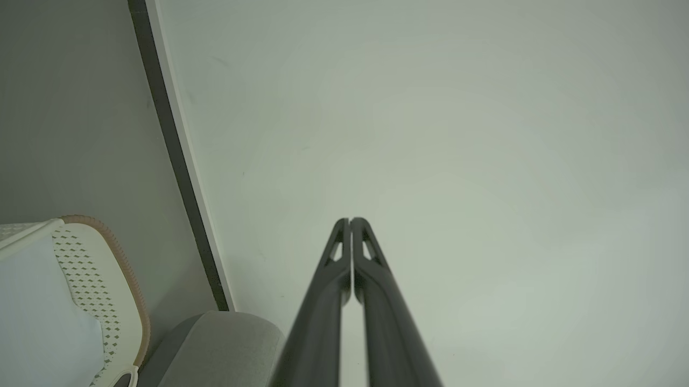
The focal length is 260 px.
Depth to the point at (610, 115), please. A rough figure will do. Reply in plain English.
About 25 inches.

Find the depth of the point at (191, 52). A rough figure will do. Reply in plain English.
Its depth is about 23 inches.

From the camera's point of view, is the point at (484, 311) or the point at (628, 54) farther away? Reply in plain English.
The farther one is the point at (484, 311).

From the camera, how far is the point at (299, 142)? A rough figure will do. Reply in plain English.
The depth is 27 inches.

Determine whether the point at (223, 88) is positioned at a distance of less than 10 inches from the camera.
No

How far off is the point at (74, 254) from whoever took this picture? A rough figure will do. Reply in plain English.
I'd say 15 inches.

